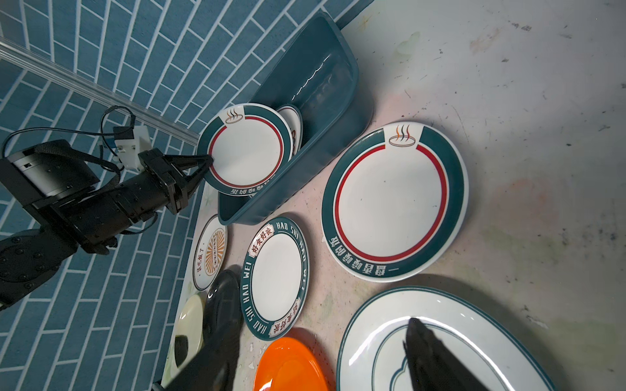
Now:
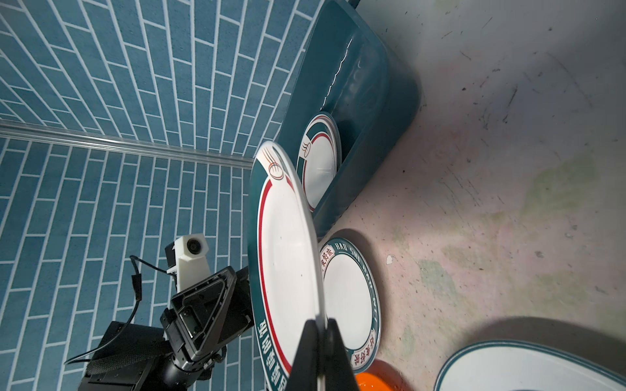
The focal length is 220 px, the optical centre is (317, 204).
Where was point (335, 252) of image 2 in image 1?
[275, 232]
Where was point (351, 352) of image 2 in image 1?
[272, 323]
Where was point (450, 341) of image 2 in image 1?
[361, 299]
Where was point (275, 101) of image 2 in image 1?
[241, 84]
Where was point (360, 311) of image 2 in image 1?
[288, 284]
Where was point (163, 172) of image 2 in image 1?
[79, 111]
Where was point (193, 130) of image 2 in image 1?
[137, 79]
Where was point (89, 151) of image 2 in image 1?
out of view
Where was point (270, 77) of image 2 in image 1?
[244, 60]
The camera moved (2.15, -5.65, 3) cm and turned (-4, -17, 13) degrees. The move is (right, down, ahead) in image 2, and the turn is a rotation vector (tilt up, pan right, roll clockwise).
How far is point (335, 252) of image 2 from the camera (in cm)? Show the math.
Match in image 1: (275, 232)
Lens distortion: small
With the camera's turn undone = (275, 232) rotated by (4, 17, -13) degrees = (346, 218)
Parallax in y = 218 − 252 = -34 px
Pixels from centre = 218 − 204 = 14 px
Depth = (focal length × move down − pixels from centre × move ahead) / parallax = (220 × (-5.65) − 14 × 3) / (-34) = (-1243 − 42) / (-34) = -1285 / (-34) = 37.8 cm
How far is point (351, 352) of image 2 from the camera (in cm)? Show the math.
Match in image 1: (272, 323)
Lens distortion: small, but non-square pixels can throw off triangulation
Depth ≈ 33.2 cm
